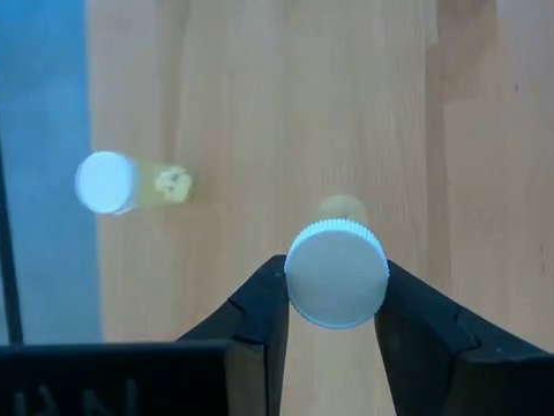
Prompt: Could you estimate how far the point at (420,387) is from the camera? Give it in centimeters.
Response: 6.8

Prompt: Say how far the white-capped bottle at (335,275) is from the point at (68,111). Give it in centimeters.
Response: 137.4

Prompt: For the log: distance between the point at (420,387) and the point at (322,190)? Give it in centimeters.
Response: 14.2

